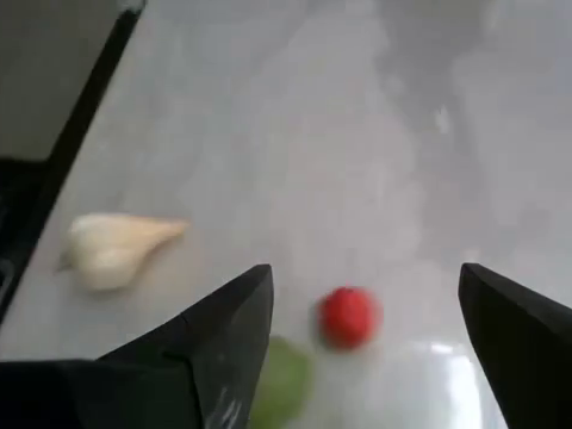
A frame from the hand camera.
> How big is the gap between the gripper tips and the tomato at [349, 315]?
[A] 9.9 cm
[B] 6.4 cm
[A]
